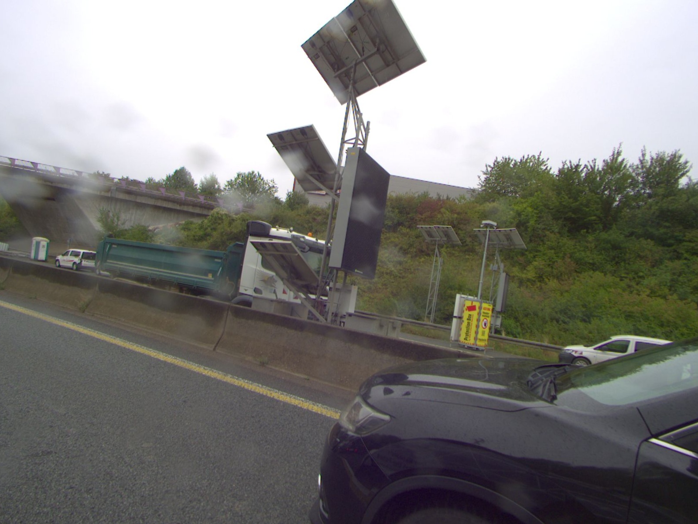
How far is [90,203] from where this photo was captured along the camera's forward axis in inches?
1933

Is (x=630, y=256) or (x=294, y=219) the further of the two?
(x=294, y=219)

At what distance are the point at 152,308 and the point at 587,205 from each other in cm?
3275

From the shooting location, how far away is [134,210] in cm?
4973

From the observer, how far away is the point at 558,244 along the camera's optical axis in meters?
31.5

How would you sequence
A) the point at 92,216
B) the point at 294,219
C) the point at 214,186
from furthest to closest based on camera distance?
1. the point at 214,186
2. the point at 92,216
3. the point at 294,219

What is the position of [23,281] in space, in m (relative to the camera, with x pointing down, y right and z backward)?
(0.48, -8.37, -10.75)

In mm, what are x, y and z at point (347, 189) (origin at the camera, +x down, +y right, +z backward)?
(-1195, -44, -7465)

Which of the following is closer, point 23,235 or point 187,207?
point 187,207

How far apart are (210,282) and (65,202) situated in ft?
159

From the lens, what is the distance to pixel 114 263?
14.5 meters

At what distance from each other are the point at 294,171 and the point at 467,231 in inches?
1199

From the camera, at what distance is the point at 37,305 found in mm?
9184

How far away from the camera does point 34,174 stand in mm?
47303

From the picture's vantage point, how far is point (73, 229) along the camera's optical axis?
5136 cm

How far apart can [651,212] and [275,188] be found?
1955 inches

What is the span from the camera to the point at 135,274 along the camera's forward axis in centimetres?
1383

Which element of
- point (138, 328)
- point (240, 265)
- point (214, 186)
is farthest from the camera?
point (214, 186)

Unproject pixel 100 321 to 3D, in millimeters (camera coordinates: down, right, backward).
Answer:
(1131, -4906, -8276)

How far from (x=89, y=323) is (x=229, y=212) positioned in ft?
135

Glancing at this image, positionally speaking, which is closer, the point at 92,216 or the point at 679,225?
the point at 679,225

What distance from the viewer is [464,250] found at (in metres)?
36.6

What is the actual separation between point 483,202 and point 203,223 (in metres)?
30.4
